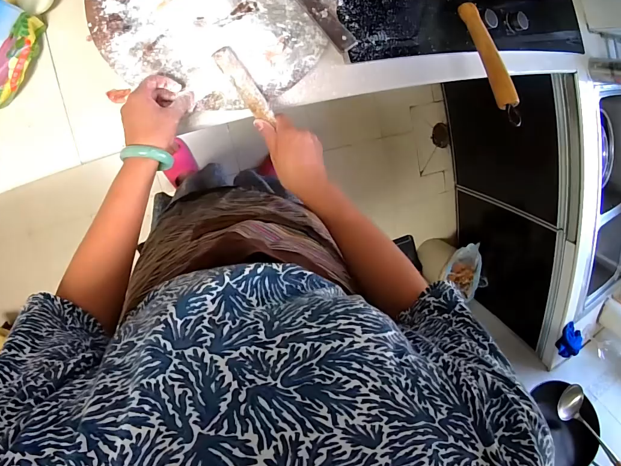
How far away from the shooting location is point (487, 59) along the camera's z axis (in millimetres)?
410

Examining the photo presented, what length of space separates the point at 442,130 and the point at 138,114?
4.964ft

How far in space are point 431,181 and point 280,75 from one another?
131.9 cm

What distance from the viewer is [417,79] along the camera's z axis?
60.7 centimetres

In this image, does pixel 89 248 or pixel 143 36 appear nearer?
pixel 89 248

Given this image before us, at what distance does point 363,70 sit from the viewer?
57.9 centimetres

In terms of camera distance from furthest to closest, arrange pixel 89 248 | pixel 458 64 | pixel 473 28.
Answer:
pixel 458 64 > pixel 473 28 > pixel 89 248

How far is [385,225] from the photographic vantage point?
1664 mm

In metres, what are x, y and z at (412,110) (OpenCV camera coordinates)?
(0.477, -0.523, 1.537)

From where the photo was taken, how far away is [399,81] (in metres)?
0.60

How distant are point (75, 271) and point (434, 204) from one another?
160.8 centimetres

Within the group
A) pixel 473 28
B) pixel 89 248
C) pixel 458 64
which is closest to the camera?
pixel 89 248

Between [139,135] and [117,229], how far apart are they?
11.8 centimetres

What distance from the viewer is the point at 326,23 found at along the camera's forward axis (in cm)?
47.1

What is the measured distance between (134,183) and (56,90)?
0.28 meters

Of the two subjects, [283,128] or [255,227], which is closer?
[255,227]

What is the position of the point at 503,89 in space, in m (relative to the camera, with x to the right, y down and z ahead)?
(0.261, -0.175, 0.404)

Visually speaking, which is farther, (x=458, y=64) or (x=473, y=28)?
(x=458, y=64)

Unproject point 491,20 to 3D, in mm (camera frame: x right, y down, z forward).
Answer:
(393, -401, 584)

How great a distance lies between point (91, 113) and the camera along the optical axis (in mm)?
480

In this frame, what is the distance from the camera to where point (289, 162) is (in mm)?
474

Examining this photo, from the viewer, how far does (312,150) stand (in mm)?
486

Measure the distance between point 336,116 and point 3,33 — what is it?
1.26 meters
